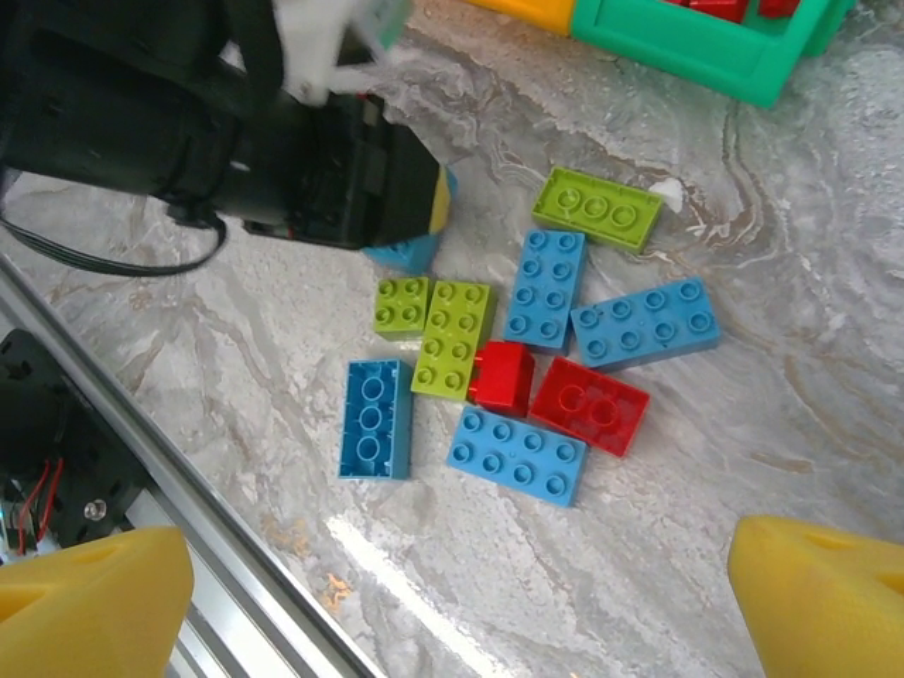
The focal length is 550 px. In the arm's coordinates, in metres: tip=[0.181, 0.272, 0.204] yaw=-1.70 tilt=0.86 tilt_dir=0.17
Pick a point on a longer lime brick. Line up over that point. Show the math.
Longer lime brick: at (616, 215)
Spot straight below the gripper: (593, 548)
Gap right in the image ≈ 0.032 m
Gap up in the image ≈ 0.167 m
Image right, in the arm's axes = (cos(yaw), sin(yaw)) = (cos(-1.70), sin(-1.70)) = (-0.129, -0.992)
Image up, in the arm's axes = (-sin(yaw), cos(yaw)) = (0.992, -0.129)
Move = gap right · image right + gap up · image up = 0.032 · (-0.129, -0.992) + 0.167 · (0.992, -0.129) = (0.162, -0.053) m
New position = tip + move = (0.181, 0.272) + (0.162, -0.053) = (0.343, 0.219) m
Length of the move = √(0.162² + (-0.053)²) = 0.170 m
Lined up before moving (within 0.02 m)? 0.170 ≥ 0.02, so no
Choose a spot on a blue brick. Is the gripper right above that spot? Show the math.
Blue brick: at (526, 458)
Spot straight below the gripper: (593, 548)
Gap right in the image ≈ -0.026 m
Gap up in the image ≈ 0.041 m
Image right, in the arm's axes = (cos(yaw), sin(yaw)) = (cos(-1.70), sin(-1.70)) = (-0.129, -0.992)
Image up, in the arm's axes = (-sin(yaw), cos(yaw)) = (0.992, -0.129)
Move = gap right · image right + gap up · image up = -0.026 · (-0.129, -0.992) + 0.041 · (0.992, -0.129) = (0.044, 0.021) m
New position = tip + move = (0.181, 0.272) + (0.044, 0.021) = (0.225, 0.293) m
Length of the move = √(0.044² + 0.021²) = 0.049 m
Lined up (within 0.02 m)? 0.049 ≥ 0.02, so no
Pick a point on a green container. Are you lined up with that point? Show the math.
Green container: at (745, 60)
Spot straight below the gripper: (593, 548)
Gap right in the image ≈ 0.102 m
Gap up in the image ≈ 0.219 m
Image right, in the arm's axes = (cos(yaw), sin(yaw)) = (cos(-1.70), sin(-1.70)) = (-0.129, -0.992)
Image up, in the arm's axes = (-sin(yaw), cos(yaw)) = (0.992, -0.129)
Move = gap right · image right + gap up · image up = 0.102 · (-0.129, -0.992) + 0.219 · (0.992, -0.129) = (0.204, -0.129) m
New position = tip + move = (0.181, 0.272) + (0.204, -0.129) = (0.385, 0.143) m
Length of the move = √(0.204² + (-0.129)²) = 0.241 m
Lined up (within 0.02 m)? 0.241 ≥ 0.02, so no
